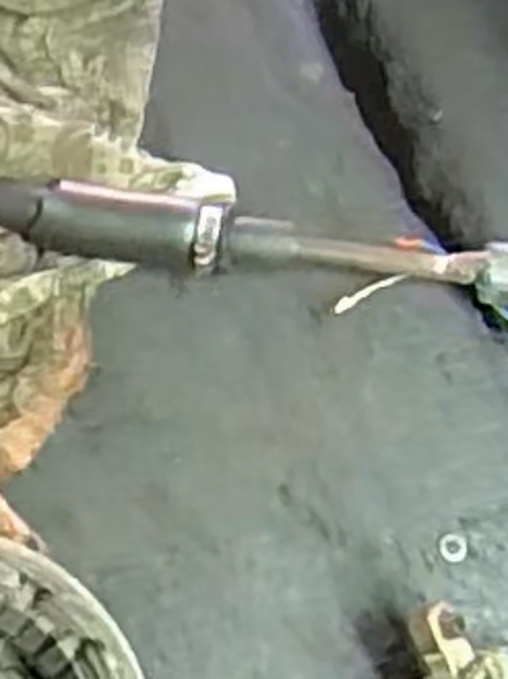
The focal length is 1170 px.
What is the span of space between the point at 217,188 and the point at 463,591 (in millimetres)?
186

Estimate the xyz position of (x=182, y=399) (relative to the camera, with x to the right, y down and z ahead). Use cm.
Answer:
(-2.9, 2.4, 48.0)

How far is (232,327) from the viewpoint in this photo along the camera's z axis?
49.0 centimetres

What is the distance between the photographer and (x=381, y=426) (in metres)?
0.472

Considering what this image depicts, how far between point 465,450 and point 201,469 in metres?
0.103

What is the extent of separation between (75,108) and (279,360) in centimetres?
14.1

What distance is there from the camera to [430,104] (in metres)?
0.529

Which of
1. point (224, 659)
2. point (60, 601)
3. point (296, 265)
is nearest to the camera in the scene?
point (60, 601)

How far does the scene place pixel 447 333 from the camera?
1.589 ft

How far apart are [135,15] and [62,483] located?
216 millimetres

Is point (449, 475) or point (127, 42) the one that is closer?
point (449, 475)

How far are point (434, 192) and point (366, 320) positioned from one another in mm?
72

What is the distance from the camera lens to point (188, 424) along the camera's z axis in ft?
1.563

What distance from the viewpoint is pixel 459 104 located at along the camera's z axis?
52.6 cm

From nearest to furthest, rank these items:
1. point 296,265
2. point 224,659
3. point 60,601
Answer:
point 60,601, point 224,659, point 296,265

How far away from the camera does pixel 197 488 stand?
0.467 meters

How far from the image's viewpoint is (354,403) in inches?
18.77

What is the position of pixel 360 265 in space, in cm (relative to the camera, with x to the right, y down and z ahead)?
(4.3, -3.1, 47.9)

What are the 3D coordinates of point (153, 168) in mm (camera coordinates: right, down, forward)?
(-43, -73, 496)

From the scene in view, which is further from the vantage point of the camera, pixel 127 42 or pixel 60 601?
pixel 127 42

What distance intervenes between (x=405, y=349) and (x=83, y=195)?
146 mm

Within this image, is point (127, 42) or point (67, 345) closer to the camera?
point (67, 345)

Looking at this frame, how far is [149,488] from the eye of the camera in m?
0.466
